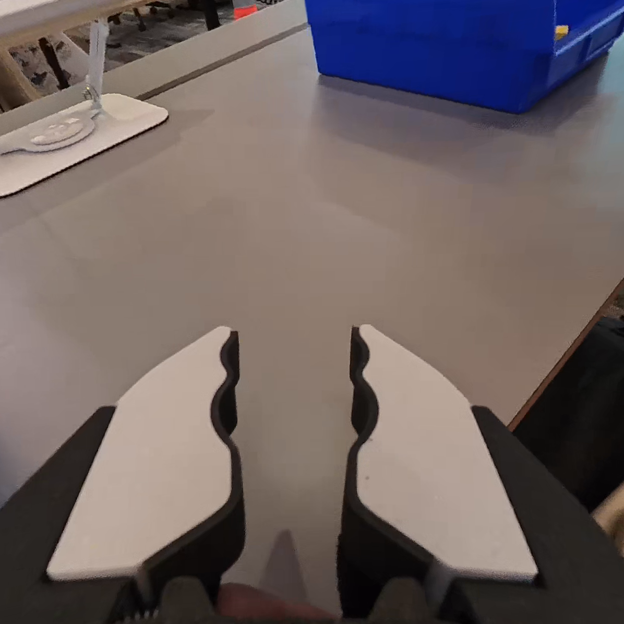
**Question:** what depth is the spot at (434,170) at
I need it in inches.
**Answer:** 14.5 inches

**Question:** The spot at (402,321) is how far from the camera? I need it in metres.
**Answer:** 0.251 metres

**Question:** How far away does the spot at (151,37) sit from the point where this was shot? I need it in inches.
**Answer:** 156.7 inches

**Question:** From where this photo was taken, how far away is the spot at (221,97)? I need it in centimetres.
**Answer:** 55.4 centimetres

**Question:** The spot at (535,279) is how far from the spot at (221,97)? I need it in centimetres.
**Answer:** 45.2 centimetres

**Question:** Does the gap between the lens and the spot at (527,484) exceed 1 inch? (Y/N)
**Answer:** Y

